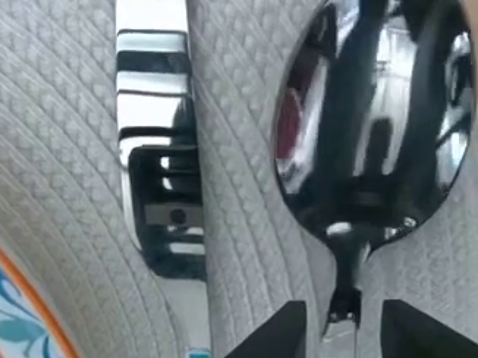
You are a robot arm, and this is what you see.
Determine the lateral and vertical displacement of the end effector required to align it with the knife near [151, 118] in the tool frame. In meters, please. Left: 0.041 m and up: 0.045 m
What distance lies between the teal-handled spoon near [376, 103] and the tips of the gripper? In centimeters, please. About 4.8 cm
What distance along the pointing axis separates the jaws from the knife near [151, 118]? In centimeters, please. About 0.5 cm
